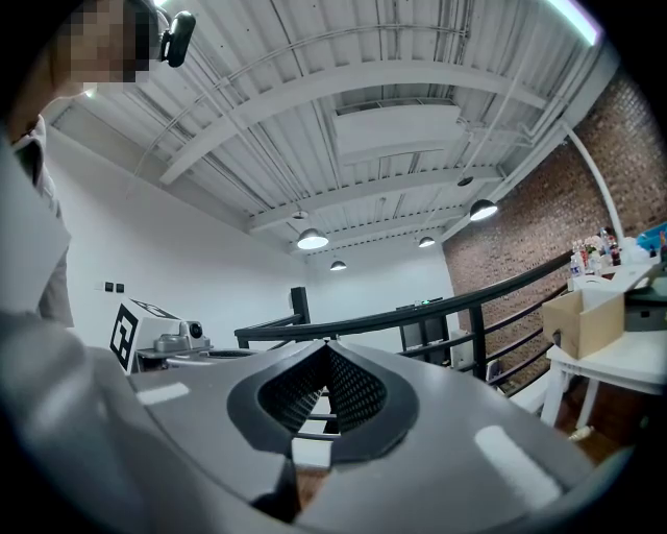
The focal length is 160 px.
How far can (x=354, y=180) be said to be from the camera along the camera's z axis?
2.65m

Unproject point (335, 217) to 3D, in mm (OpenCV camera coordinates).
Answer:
(146, -1139, 3904)

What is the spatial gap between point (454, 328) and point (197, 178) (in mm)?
8596

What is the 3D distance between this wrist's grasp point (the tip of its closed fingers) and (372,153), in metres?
2.19

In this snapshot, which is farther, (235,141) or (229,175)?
(229,175)

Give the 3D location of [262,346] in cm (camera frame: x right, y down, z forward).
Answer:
(-137.5, 173.2, 286.3)

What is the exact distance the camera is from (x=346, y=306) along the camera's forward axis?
5921mm

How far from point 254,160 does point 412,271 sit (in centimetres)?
599.0

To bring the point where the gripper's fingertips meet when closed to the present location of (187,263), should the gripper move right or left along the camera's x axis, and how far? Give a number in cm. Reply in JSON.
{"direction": "left", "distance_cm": 194.0}

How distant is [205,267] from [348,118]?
266.1 centimetres

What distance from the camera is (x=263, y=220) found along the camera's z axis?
120.21 inches

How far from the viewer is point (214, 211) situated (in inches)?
89.59

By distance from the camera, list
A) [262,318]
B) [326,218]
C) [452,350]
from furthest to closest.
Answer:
1. [452,350]
2. [326,218]
3. [262,318]

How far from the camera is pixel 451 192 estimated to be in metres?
3.25

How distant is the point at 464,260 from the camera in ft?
14.36

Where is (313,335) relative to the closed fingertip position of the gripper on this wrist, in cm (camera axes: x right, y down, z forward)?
(-8.1, 34.8, 71.0)

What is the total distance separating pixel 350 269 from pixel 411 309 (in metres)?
5.43

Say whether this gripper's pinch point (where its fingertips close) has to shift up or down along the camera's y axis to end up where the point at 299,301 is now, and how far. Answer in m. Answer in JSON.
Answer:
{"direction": "down", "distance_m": 0.462}

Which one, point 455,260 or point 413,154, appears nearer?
point 413,154

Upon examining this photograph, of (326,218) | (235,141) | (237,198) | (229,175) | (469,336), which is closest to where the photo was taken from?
(469,336)

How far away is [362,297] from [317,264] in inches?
88.34

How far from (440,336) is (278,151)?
7595mm

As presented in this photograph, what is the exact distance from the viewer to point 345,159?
1.75 meters

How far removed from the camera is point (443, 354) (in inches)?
192.86

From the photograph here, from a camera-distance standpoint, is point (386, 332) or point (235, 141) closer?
point (235, 141)

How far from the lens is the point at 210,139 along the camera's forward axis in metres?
1.09

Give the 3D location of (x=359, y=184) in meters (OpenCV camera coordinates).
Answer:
(0.550, -1.447, 2.710)
